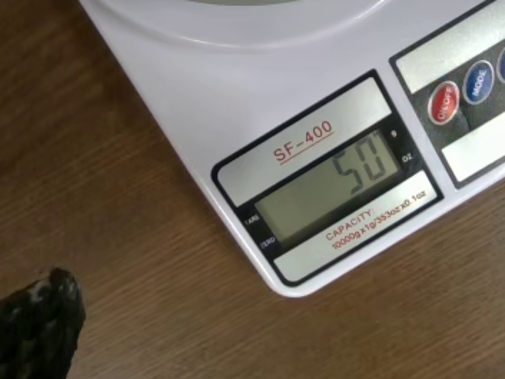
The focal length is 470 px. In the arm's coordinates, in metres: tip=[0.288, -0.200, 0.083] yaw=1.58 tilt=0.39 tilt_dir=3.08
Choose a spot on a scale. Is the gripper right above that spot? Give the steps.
Scale: pixel (336, 110)
Going straight down, the gripper lands at: (299, 220)
Error right in the image ≈ 0.012 m
Error up in the image ≈ 0.040 m
Image right, in the arm's axes = (cos(yaw), sin(yaw)) = (cos(1.58), sin(1.58)) = (-0.009, 1.000)
Image up, in the arm's axes = (-sin(yaw), cos(yaw)) = (-1.000, -0.009)
Move = error right × image right + error up × image up = 0.012 × (-0.009, 1.000) + 0.040 × (-1.000, -0.009) = (-0.040, 0.012) m
New position = tip + move = (0.288, -0.200) + (-0.040, 0.012) = (0.248, -0.188) m
Length of the move = √((-0.040)² + 0.012²) = 0.042 m
Lined up (within 0.02 m)? 0.042 ≥ 0.02, so no
